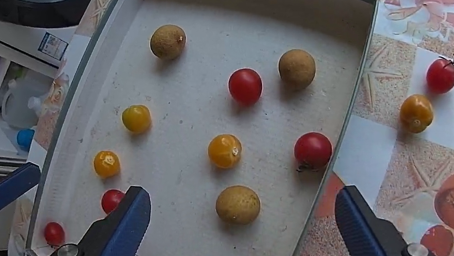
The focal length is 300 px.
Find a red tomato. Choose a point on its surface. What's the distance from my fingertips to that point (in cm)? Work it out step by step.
Where the fingertips would meet: at (244, 195), depth ≈ 12.9 cm
Red tomato: at (244, 85), depth ≈ 19.5 cm
Forward = object depth − fingertip depth = 19.5 − 12.9 = 6.6 cm
Right of the fingertips ≈ 0.1 cm
Down from the fingertips ≈ -5.5 cm
Straight-line distance = √(forward² + right² + down²) = √(6.6² + 0.1² + (-5.5)²) = 8.6 cm
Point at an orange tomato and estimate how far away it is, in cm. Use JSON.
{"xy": [417, 109], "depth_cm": 16.0}
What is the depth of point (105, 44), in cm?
24.1
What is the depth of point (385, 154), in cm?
17.9
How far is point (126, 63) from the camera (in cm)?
25.1
